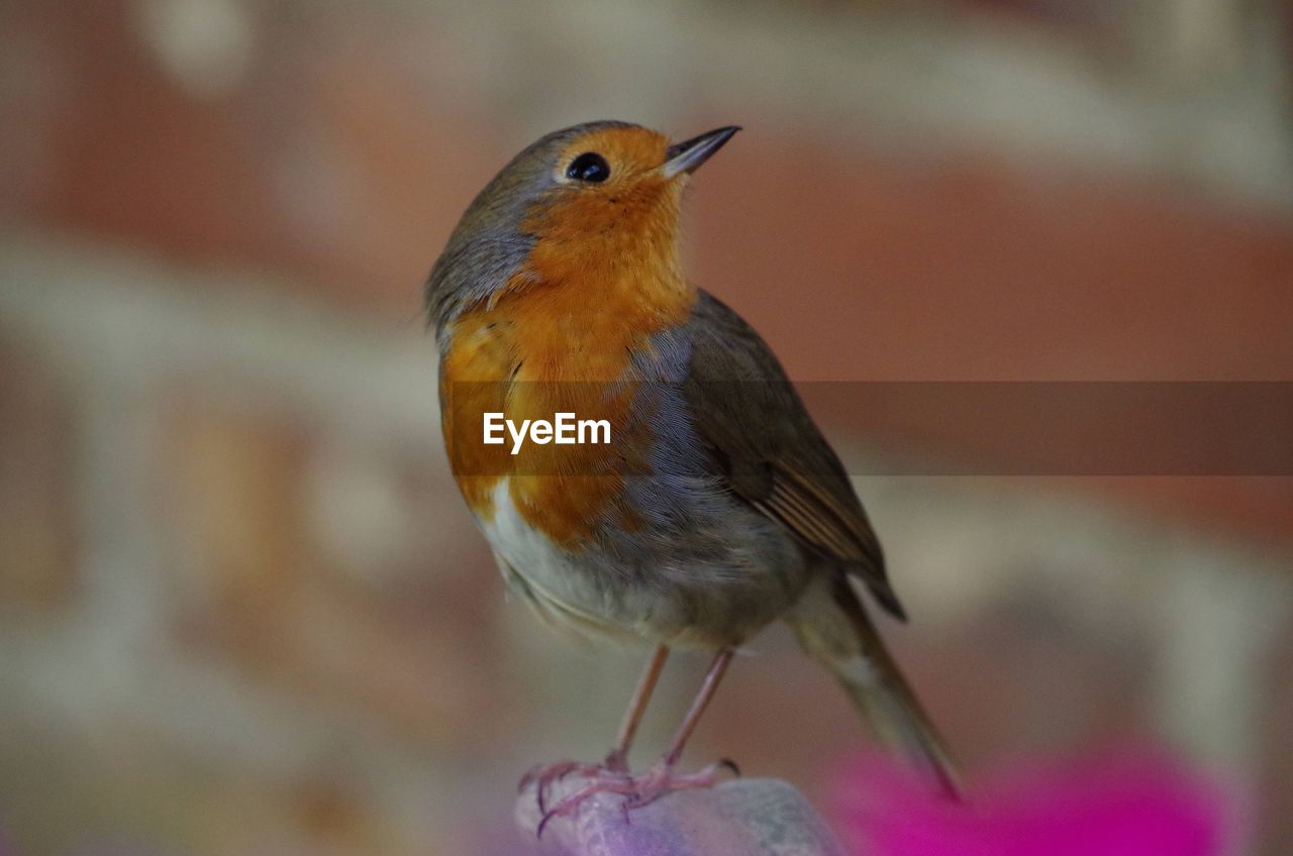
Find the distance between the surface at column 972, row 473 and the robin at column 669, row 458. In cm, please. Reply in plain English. Straight-line distance, the surface at column 972, row 473 to the robin at column 669, row 458: 16.4 cm.
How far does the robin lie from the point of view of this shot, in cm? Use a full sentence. The robin has a depth from the camera of 35.4 cm.
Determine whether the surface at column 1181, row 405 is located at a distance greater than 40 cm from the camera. yes
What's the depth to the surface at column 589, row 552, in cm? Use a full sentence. The range from the camera to the surface at column 589, row 552 is 35.5 cm.
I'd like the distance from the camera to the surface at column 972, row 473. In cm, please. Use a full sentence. From the viewpoint of this photo, the surface at column 972, row 473 is 50.2 cm away.
